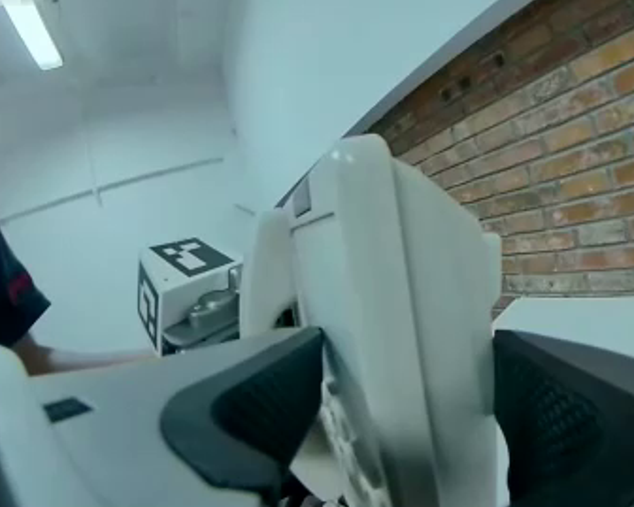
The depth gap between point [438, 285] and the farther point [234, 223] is 268.2 cm.
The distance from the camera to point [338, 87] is 88.9 cm.
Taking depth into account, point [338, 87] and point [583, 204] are 84.2 cm apart.
